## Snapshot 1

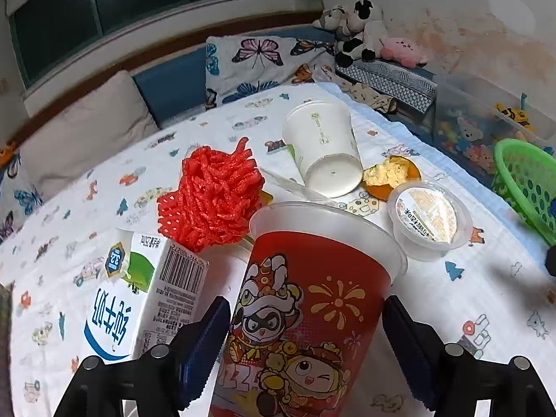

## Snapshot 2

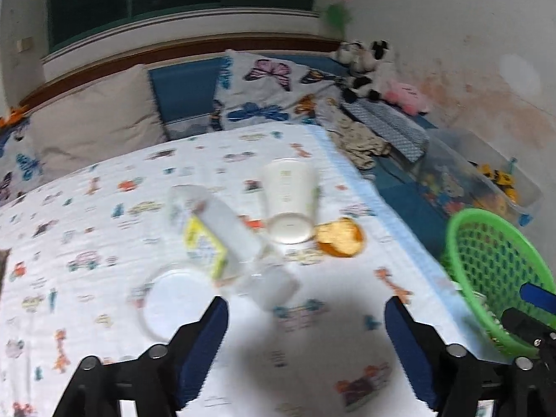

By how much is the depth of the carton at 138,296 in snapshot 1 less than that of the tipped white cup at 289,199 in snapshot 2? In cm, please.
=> 15.5
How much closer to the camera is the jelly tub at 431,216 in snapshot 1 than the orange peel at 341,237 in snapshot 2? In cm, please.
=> 9.9
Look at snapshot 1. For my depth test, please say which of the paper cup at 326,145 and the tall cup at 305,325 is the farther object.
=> paper cup
